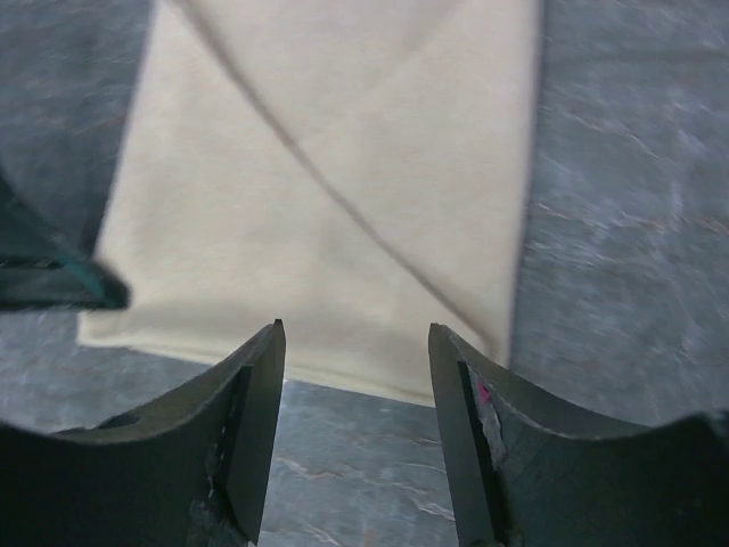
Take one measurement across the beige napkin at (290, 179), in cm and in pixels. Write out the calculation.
True size ~ 22.0 cm
Endpoints: (122, 160), (521, 207)
Apparent size = sqrt((521 - 122)**2 + (207 - 160)**2) = 402 px
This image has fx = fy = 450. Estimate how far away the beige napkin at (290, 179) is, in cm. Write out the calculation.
Distance = focal length * true size / apparent size = 450 * 22.0 / 402 = 24.6 cm
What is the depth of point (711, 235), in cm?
20.8
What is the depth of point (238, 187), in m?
0.25
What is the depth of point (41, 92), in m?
0.29
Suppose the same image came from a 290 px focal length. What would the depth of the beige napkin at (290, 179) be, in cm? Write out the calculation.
Distance = focal length * true size / apparent size = 290 * 22.0 / 402 = 15.9 cm
